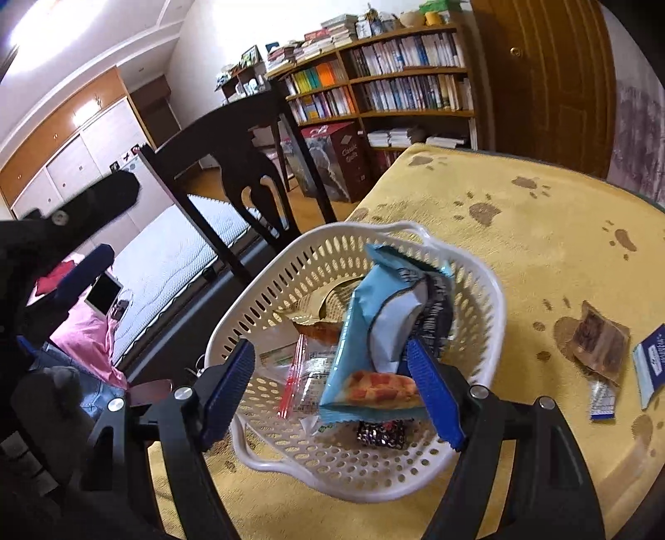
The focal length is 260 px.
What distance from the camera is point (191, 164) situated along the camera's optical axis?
48.9cm

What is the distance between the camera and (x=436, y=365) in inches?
3.42

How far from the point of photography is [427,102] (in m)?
1.189

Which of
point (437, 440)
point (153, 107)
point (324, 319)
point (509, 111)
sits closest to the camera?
point (437, 440)

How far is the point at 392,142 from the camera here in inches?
60.00

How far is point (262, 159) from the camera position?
1.995ft

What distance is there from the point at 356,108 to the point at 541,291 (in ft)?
5.758

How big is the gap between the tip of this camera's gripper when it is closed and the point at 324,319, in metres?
0.033

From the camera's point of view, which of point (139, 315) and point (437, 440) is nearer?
point (437, 440)

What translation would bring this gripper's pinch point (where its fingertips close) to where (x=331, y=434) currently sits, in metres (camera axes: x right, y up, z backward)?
(-0.001, -0.070, -0.017)

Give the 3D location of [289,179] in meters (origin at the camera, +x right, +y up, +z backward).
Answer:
(-0.405, 0.933, -2.394)

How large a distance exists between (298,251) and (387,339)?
0.360 ft

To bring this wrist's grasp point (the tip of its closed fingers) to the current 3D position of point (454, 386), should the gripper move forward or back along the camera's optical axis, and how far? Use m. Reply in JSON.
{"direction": "back", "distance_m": 0.055}

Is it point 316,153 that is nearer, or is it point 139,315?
point 139,315

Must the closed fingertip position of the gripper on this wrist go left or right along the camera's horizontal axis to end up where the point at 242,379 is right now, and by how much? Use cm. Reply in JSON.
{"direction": "left", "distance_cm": 3.7}

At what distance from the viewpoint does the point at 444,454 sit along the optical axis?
8.3cm

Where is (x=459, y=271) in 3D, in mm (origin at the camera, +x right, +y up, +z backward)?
(88, 1, -159)

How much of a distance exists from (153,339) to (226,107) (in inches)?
40.62

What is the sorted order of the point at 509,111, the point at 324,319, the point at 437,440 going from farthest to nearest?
the point at 509,111 → the point at 324,319 → the point at 437,440

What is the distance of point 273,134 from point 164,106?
13.287 ft

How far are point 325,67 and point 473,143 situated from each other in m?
1.169

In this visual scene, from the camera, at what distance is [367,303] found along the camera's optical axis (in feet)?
0.434

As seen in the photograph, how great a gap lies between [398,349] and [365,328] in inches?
0.81

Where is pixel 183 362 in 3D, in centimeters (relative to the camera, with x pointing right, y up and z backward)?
(-70.4, -42.6, -102.4)

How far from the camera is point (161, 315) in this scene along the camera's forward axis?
97.7cm

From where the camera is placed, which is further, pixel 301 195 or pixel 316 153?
pixel 301 195

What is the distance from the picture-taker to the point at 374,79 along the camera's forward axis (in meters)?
1.279
